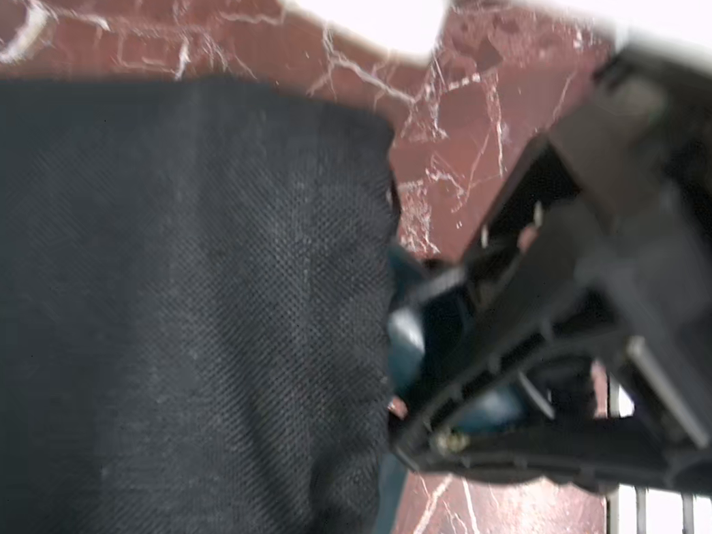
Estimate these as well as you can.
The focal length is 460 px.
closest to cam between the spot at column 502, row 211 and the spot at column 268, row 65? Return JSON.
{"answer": "spot at column 502, row 211"}

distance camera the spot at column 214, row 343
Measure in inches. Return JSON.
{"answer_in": 3.7}

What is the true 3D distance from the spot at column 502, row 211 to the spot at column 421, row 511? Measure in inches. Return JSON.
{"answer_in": 9.5}

